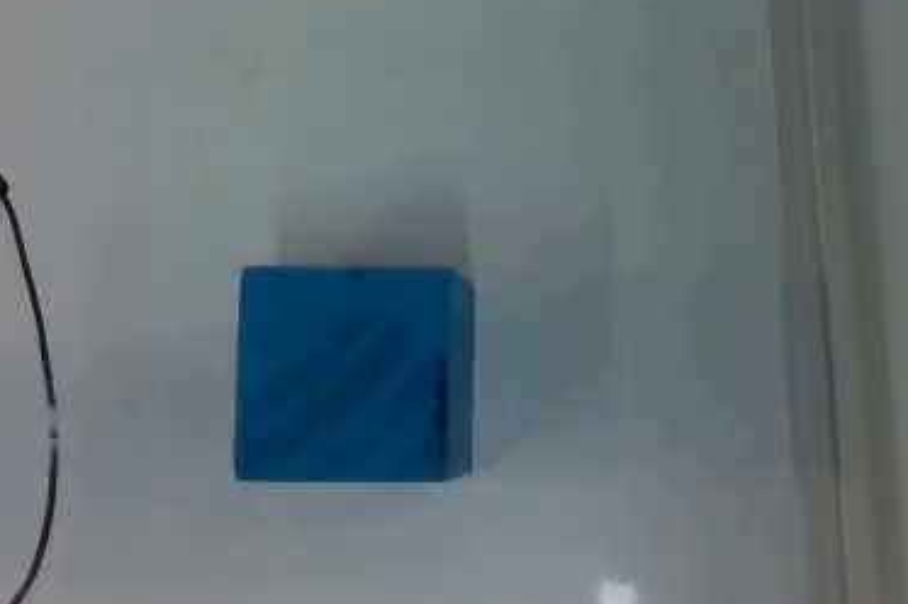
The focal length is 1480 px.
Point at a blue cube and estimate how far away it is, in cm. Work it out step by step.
Position in the image: (354, 354)
Opposite edges: (352, 480), (355, 268)
Size in the image = √((355 − 352)² + (480 − 268)²) = 212 px
Actual size ≈ 4.8 cm
Distance = focal length × actual size ÷ size in the image = 1480 × 4.8 ÷ 212 = 33.5 cm
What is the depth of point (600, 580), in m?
0.376
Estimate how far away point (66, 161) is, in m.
0.405
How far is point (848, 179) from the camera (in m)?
0.391
